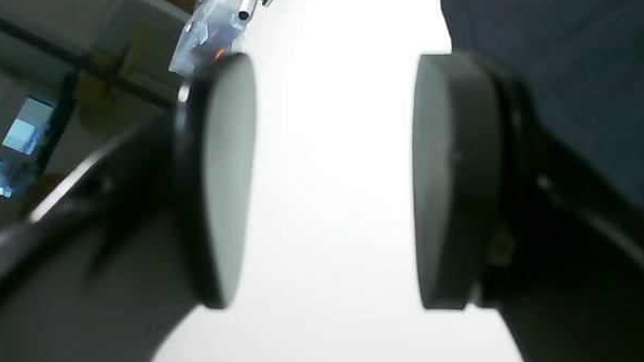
What is the distance between the camera and the point at <494, 325>?
A) 131 millimeters
B) 269 millimeters
C) 552 millimeters
D) 64 millimeters
B)
which is deeper the point at <473, 319> or the point at <346, 42>
A) the point at <473, 319>
B) the point at <346, 42>
B)
What is the distance between the camera and the point at <610, 292>?
A) 34 millimeters
B) 146 millimeters
C) 70 millimeters
C)
I'd like the distance from the camera to the point at <331, 130>.
A) 312 millimeters
B) 506 millimeters
C) 821 millimeters
B)
What's the depth of the point at <391, 100> in this frame?
A) 218 millimeters
B) 435 millimeters
B)
How far away from the viewer does the point at <247, 5> sit?
A) 3714 millimeters
B) 951 millimeters
C) 7339 millimeters
D) 1879 millimeters
B)
